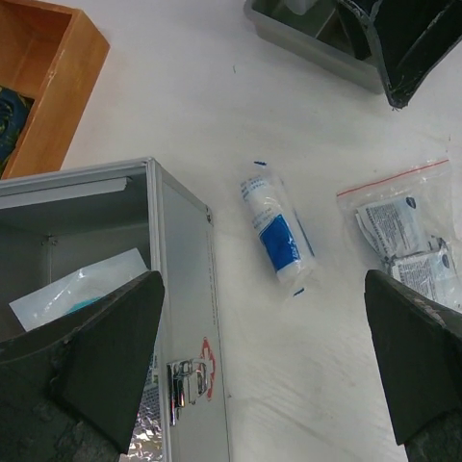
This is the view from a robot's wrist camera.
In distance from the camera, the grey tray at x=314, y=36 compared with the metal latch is farther.
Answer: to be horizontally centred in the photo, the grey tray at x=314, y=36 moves left.
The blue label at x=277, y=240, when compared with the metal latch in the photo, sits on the right.
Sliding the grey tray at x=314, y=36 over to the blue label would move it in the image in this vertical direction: down.
